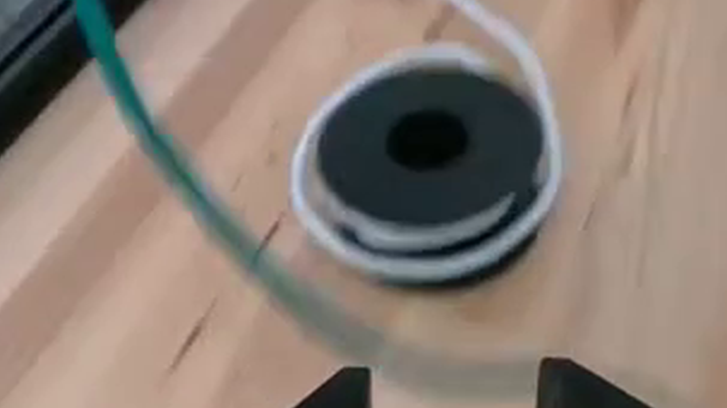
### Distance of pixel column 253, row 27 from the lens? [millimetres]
346 millimetres.

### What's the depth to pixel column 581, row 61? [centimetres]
29.7 centimetres.

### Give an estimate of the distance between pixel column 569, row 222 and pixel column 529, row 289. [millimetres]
29 millimetres.

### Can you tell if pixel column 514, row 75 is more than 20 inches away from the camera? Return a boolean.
False

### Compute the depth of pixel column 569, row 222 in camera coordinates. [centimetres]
24.8 centimetres.

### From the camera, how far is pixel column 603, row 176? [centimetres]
25.8 centimetres.

